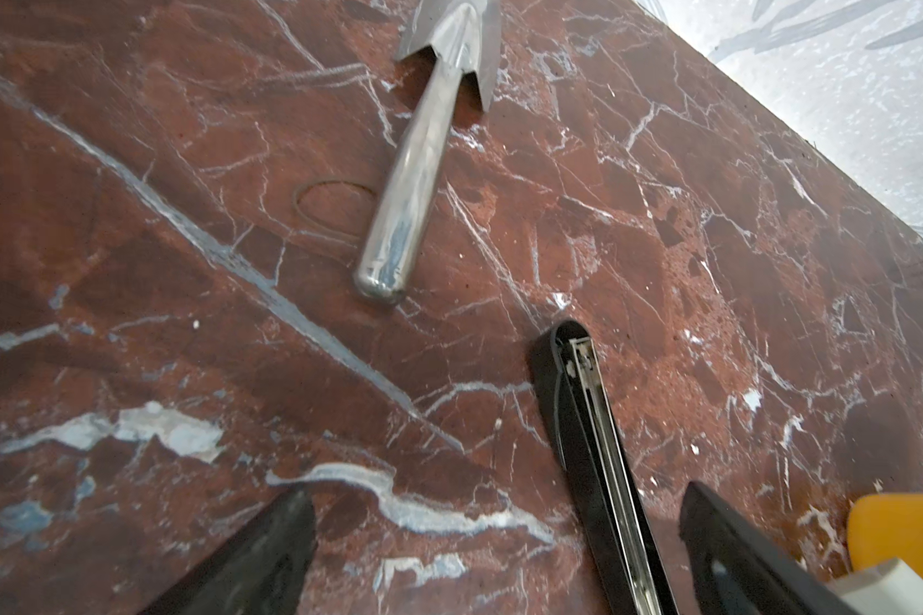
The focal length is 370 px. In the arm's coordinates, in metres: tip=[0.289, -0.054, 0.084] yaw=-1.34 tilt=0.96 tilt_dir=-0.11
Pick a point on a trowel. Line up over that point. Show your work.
Trowel: pixel (452, 25)
Going straight down, the gripper lands at: (414, 491)
Offset right in the image: about -0.005 m, ignoring height (the point only appears right of the landing spot because of the viewpoint)
Offset up in the image: about 0.235 m
Image right, in the arm's axes = (cos(yaw), sin(yaw)) = (cos(-1.34), sin(-1.34)) = (0.229, -0.973)
Image up, in the arm's axes = (-sin(yaw), cos(yaw)) = (0.973, 0.229)
Move = offset right * image right + offset up * image up = -0.005 * (0.229, -0.973) + 0.235 * (0.973, 0.229) = (0.228, 0.059) m
Goal = tip + move = (0.289, -0.054) + (0.228, 0.059) = (0.517, 0.005) m
Distance to move = sqrt(0.228^2 + 0.059^2) = 0.236 m
Lined up to begin with (within 0.02 m)? 0.236 >= 0.02, so no
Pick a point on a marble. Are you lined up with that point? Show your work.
Marble: pixel (187, 370)
Going straight down, the gripper lands at: (414, 491)
Offset right in the image: about -0.089 m
Offset up in the image: about 0.040 m
Image right, in the arm's axes = (cos(yaw), sin(yaw)) = (cos(-1.34), sin(-1.34)) = (0.229, -0.973)
Image up, in the arm's axes = (-sin(yaw), cos(yaw)) = (0.973, 0.229)
Move = offset right * image right + offset up * image up = -0.089 * (0.229, -0.973) + 0.040 * (0.973, 0.229) = (0.019, 0.096) m
Goal = tip + move = (0.289, -0.054) + (0.019, 0.096) = (0.308, 0.042) m
Distance to move = sqrt(0.019^2 + 0.096^2) = 0.098 m
Lined up (within 0.02 m)? 0.098 >= 0.02, so no
